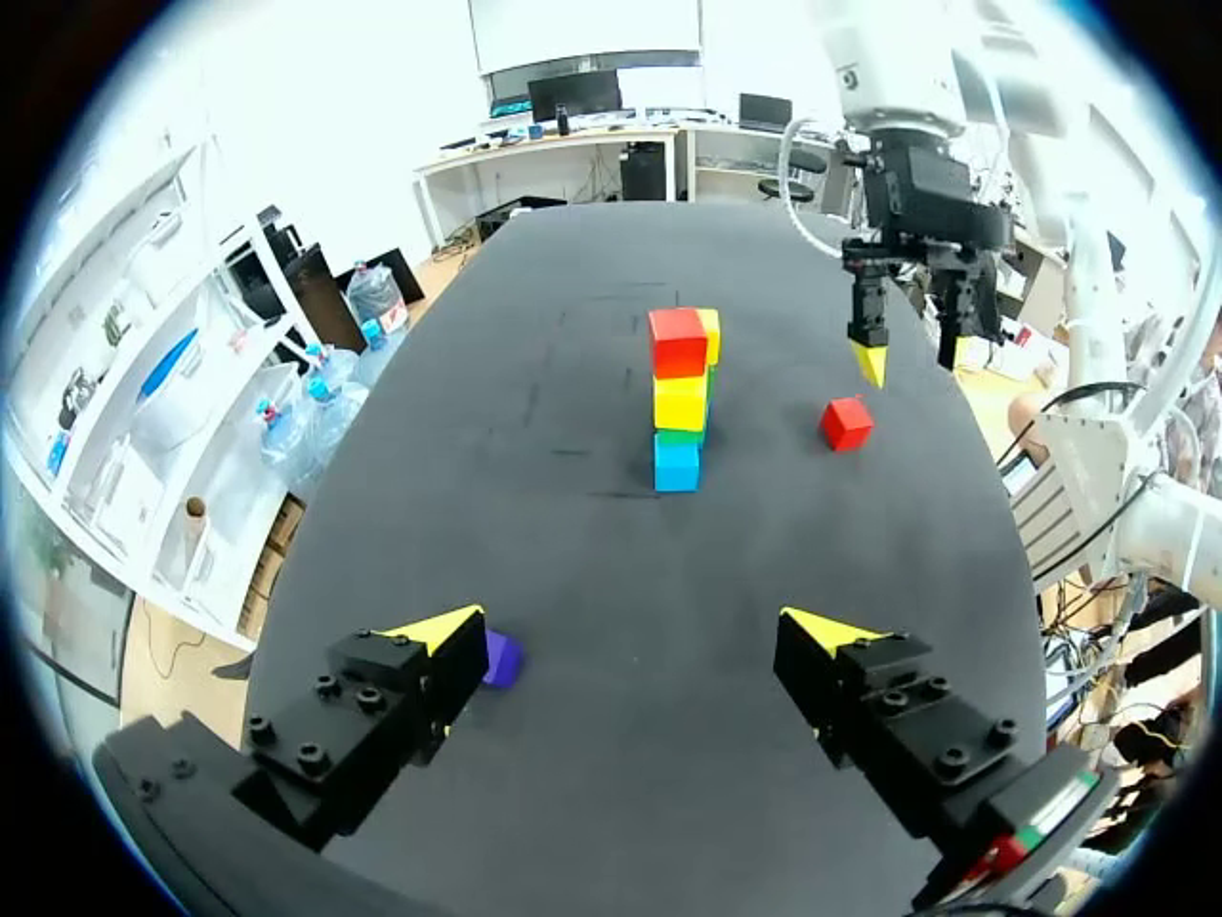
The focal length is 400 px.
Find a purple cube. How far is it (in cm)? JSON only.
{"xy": [503, 648], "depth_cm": 20.4}
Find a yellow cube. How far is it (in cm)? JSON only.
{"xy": [680, 400], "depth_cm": 23.0}
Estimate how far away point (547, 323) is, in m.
0.429
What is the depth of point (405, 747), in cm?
5.6
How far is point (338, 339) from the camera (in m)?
1.400
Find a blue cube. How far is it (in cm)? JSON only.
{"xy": [676, 459], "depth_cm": 27.2}
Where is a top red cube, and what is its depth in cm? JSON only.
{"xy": [676, 329], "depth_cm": 21.4}
